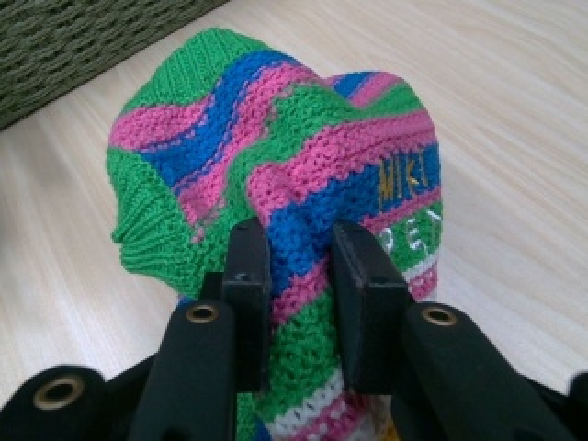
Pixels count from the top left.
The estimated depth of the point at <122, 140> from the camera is 5 inches.
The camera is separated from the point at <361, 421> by 4 inches.
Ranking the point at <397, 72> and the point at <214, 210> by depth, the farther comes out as the point at <397, 72>.
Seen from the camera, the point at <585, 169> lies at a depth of 10 inches.
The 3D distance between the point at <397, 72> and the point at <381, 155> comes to 8 inches.
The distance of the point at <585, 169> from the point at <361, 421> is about 9 inches.
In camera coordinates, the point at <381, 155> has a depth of 5 inches.
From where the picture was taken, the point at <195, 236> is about 5 inches away.
